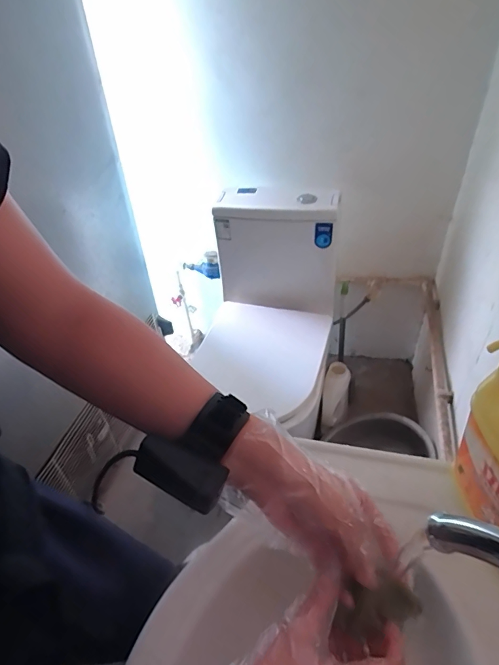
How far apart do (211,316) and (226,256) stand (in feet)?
1.128

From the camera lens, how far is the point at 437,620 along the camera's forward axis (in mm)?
413

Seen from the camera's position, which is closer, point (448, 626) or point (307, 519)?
point (307, 519)

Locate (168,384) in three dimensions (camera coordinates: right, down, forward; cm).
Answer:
(-6.6, 4.3, 34.4)

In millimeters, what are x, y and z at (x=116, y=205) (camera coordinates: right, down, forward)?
(-380, -365, 1202)

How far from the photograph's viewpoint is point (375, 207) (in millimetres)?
1597

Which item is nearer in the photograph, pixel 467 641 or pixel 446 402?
pixel 467 641

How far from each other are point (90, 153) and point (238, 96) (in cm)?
53.1

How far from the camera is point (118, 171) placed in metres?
1.183

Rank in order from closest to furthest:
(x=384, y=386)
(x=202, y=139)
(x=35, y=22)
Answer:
(x=35, y=22) → (x=202, y=139) → (x=384, y=386)

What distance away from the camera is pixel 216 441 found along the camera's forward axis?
1.096 ft

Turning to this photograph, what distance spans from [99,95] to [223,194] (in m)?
0.421

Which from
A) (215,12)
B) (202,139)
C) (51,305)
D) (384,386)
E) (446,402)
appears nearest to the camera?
(51,305)

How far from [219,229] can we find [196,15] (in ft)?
1.921

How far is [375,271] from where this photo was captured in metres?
1.704

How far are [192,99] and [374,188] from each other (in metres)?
0.712

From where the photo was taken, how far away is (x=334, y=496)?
0.319m

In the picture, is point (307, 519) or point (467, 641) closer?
point (307, 519)

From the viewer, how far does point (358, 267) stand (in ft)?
5.700

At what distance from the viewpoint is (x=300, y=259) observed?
49.50 inches

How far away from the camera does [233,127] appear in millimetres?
1362

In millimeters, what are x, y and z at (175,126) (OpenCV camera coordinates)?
(-250, -693, 1412)

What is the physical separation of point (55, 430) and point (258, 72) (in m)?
1.170
